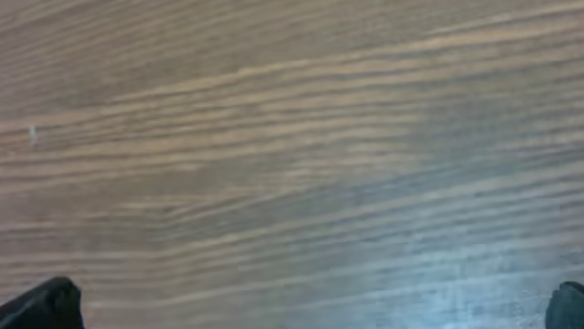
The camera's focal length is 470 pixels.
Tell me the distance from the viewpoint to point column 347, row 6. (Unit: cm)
Depth: 23.4 centimetres.
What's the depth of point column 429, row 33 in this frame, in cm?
20.7 centimetres, roughly.
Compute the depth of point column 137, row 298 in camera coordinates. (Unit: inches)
I'd estimate 7.4 inches.
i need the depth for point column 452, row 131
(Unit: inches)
It's roughly 7.0 inches from the lens.
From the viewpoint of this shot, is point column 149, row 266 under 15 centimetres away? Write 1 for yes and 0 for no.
0
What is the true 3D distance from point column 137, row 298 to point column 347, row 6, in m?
~0.166 metres
